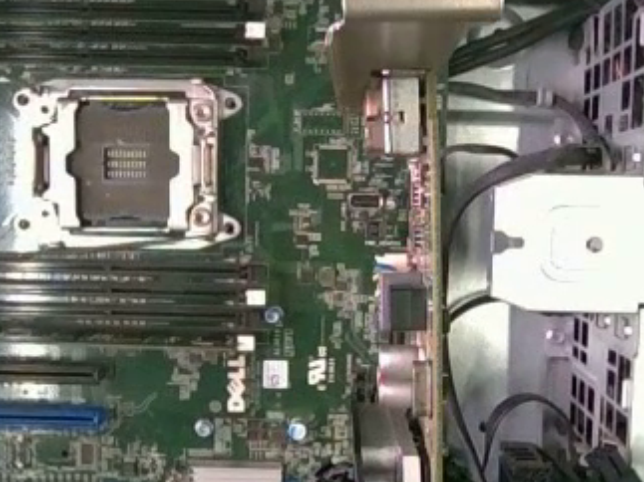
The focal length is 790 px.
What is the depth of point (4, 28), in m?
0.35
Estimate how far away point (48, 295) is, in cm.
35.8
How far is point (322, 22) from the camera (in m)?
0.35
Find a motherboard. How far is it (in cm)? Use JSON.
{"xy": [106, 226], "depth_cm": 35.4}
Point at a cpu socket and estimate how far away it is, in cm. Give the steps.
Pixel: (124, 152)
Endpoints: (126, 80), (126, 243)
Size in the image = 243 - 80 = 163 px
Real size ~ 7.3 cm
Distance = focal length * real size / size in the image = 790 * 7.3 / 163 = 35.4 cm
